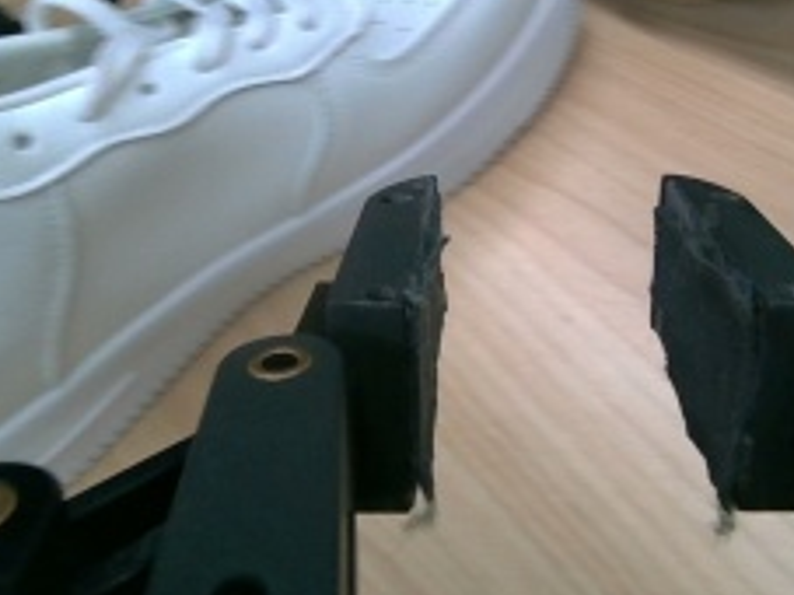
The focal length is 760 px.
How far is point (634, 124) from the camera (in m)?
0.252
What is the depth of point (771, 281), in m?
0.076
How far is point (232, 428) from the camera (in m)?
0.062
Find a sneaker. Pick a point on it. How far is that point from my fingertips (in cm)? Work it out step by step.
Where the fingertips would meet: at (548, 243), depth ≈ 11.2 cm
Sneaker: at (89, 201), depth ≈ 18.4 cm
Ahead = object depth - fingertip depth = 18.4 - 11.2 = 7.2 cm
Right of the fingertips ≈ -10.6 cm
Down from the fingertips ≈ -0.6 cm
Distance = √(ahead² + right² + down²) = √(7.2² + (-10.6)² + (-0.6)²) = 12.8 cm
